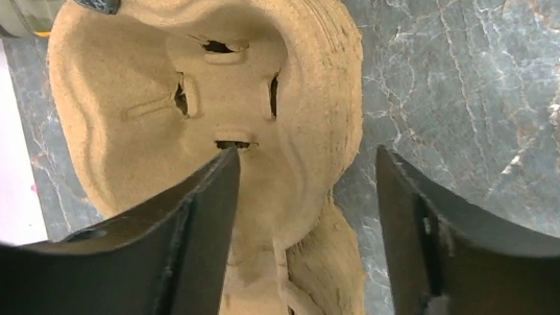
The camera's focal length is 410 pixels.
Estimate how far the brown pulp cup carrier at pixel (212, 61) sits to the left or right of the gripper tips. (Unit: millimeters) 41 left
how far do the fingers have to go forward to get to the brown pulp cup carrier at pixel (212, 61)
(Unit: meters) 0.048
